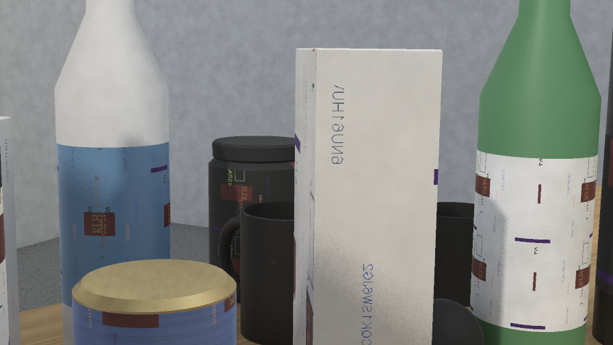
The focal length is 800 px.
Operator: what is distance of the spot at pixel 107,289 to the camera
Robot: 350 millimeters
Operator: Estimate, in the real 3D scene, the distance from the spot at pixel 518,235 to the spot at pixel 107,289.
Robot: 267 millimeters
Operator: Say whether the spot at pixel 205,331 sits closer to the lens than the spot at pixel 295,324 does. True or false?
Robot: True
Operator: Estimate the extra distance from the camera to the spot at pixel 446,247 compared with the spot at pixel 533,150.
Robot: 185 millimeters
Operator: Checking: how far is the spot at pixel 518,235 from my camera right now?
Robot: 501 millimeters
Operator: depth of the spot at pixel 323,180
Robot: 382 millimeters
